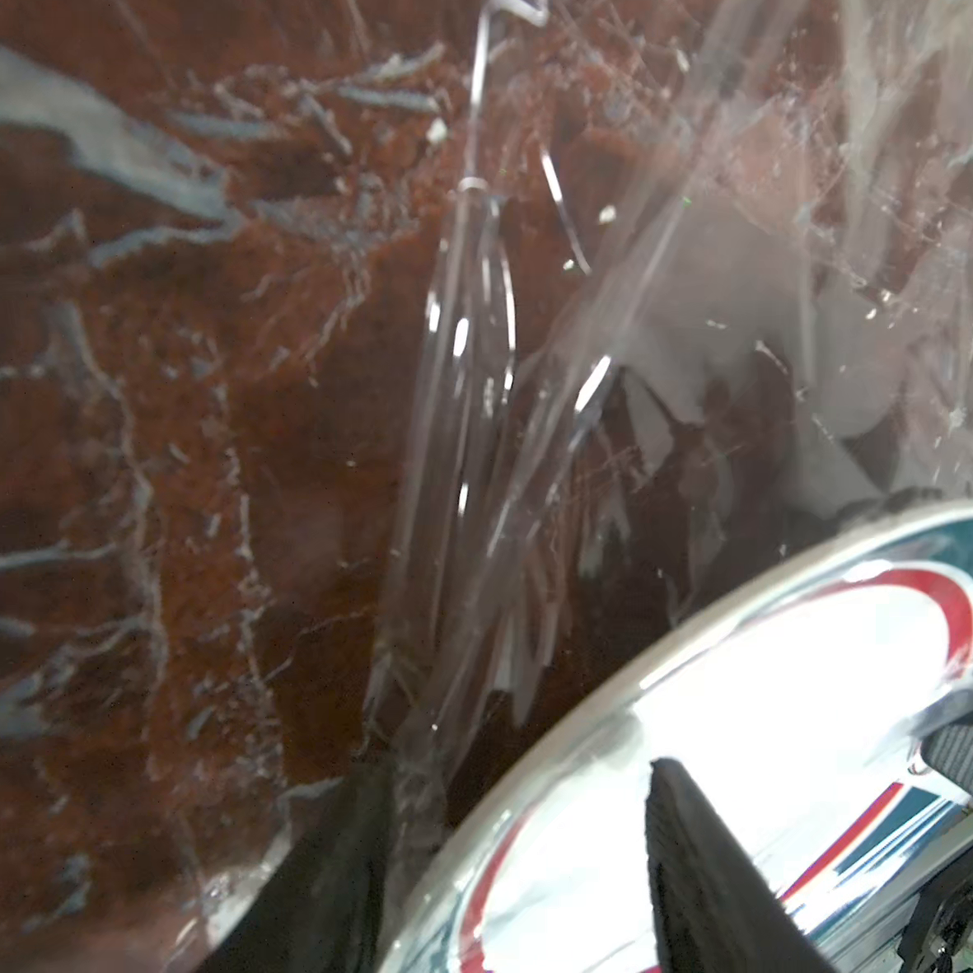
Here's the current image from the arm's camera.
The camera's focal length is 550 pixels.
1. Before grasping the plastic wrap @ (813, 208), should you move the gripper right?
A: Yes B: No
A
2. Find the distance between the plastic wrap @ (813, 208) and the camera.
A: 114 millimeters B: 58 millimeters
A
